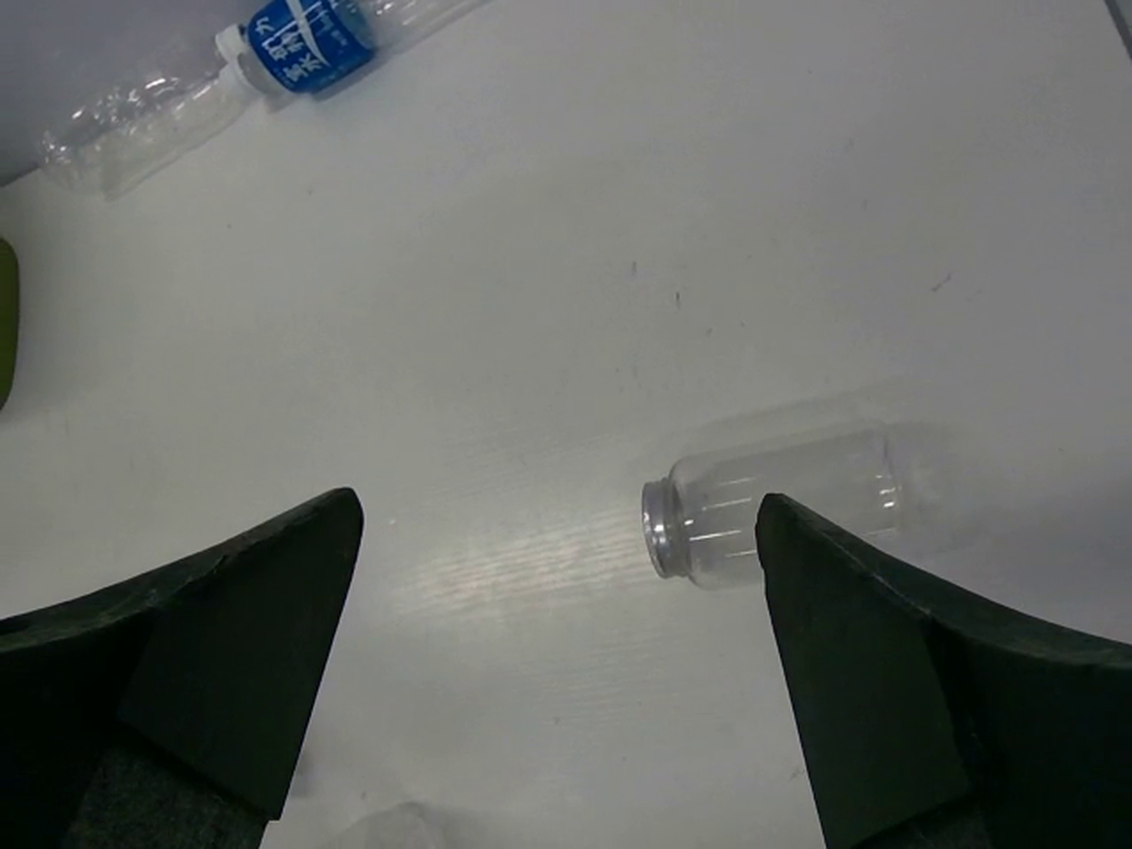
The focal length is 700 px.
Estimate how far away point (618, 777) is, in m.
0.40
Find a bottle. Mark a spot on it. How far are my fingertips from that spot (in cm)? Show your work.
Where the fingertips would meet: pixel (554, 508), depth: about 14.9 cm
Bottle: pixel (697, 512), depth: about 40.5 cm
Forward = object depth - fingertip depth = 40.5 - 14.9 = 25.6 cm
Right of the fingertips: about 7.4 cm
Down from the fingertips: about 3.5 cm
Distance = sqrt(forward^2 + right^2 + down^2) = sqrt(25.6^2 + 7.4^2 + 3.5^2) = 26.9 cm
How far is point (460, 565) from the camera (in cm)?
44.9
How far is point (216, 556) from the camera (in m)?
0.10
